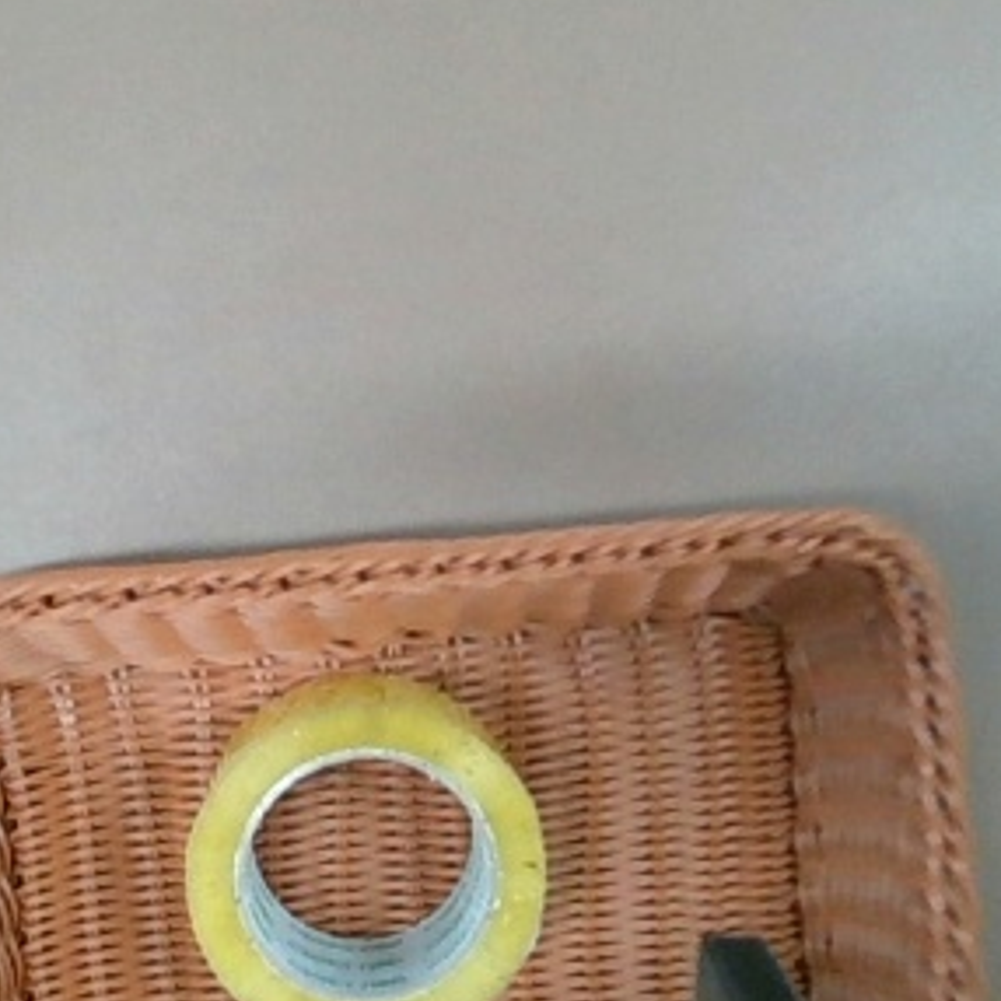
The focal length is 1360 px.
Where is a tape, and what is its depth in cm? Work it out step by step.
Pixel: (386, 992)
Endpoints: (187, 864), (544, 864)
Size in the image = 544 - 187 = 357 px
Real size ≈ 11.1 cm
Depth = focal length × real size / size in the image = 1360 × 11.1 / 357 = 42.3 cm
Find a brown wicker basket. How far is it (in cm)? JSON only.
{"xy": [719, 701], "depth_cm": 47.2}
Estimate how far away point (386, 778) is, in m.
0.471
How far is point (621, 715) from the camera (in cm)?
47.1
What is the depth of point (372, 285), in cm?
47.0
